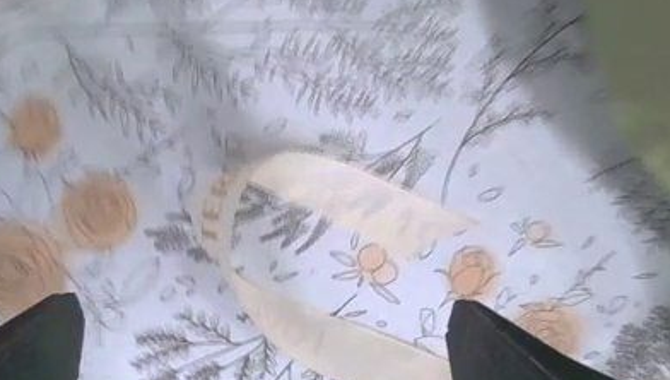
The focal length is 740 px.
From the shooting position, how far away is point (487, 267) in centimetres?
28.7

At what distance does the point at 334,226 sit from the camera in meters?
0.28

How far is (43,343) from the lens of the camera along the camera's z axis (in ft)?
0.39

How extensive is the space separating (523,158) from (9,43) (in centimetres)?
19.5

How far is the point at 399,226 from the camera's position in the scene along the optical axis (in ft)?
0.92

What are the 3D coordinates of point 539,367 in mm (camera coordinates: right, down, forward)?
(29, 25, 105)

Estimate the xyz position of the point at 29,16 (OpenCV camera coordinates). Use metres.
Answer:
(-0.110, -0.063, 0.260)

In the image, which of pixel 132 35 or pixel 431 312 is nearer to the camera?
pixel 132 35

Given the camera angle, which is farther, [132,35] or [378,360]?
[378,360]

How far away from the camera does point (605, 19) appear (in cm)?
22.5

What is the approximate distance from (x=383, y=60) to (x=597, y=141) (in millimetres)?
86

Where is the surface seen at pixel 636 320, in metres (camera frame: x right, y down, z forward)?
(0.118, 0.051, 0.295)

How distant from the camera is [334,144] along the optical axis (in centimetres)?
27.6

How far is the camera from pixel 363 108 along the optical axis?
0.904 ft

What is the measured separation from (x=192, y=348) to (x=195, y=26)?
0.12 meters

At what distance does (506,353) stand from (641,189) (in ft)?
0.65

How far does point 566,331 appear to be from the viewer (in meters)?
0.29

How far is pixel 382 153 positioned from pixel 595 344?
114 millimetres

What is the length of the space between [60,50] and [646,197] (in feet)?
0.74

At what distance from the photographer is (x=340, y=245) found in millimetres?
281
